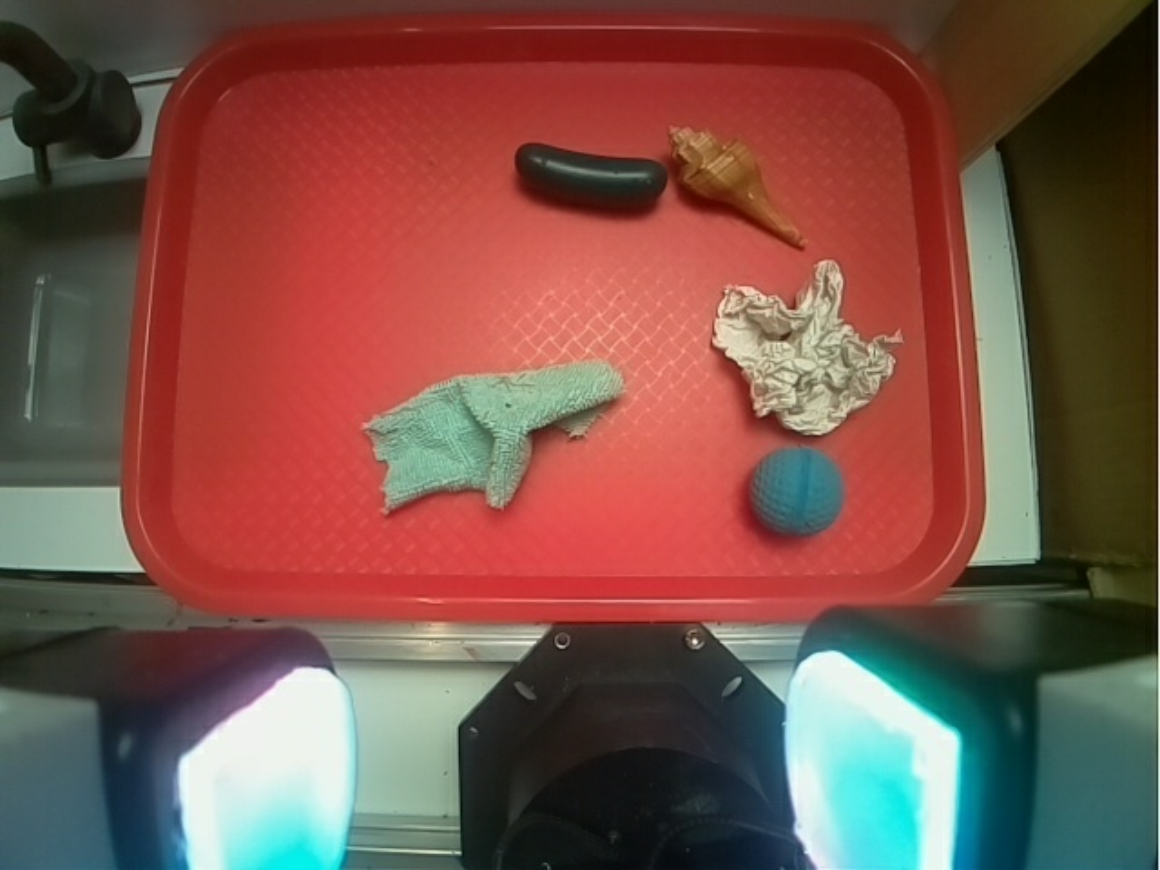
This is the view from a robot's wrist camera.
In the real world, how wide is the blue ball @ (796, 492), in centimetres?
4.0 centimetres
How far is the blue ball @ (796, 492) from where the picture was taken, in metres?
0.258 metres
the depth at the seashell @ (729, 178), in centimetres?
26.8 centimetres
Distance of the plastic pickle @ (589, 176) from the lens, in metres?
0.278 metres
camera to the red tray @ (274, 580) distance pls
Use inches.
10.8 inches
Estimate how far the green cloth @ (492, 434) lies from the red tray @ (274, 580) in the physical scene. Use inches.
4.8 inches
